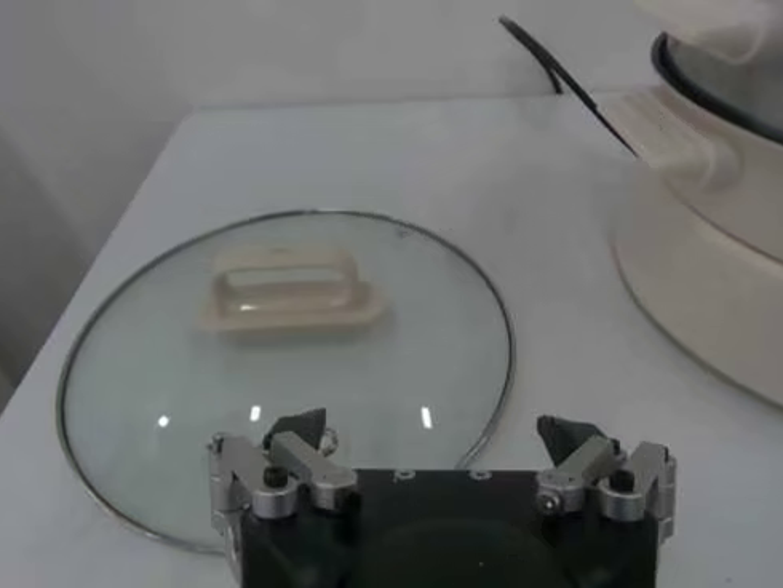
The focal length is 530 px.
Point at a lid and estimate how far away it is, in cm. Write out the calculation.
Location: (309, 310)
Edges: (63, 441), (498, 295)
Size in the image = sqrt((498 - 63)**2 + (441 - 295)**2) = 459 px
True size ~ 26.8 cm
Depth = focal length * true size / size in the image = 530 * 26.8 / 459 = 30.9 cm
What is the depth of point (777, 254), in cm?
24.9
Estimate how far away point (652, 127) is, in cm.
26.5
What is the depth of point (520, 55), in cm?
59.6
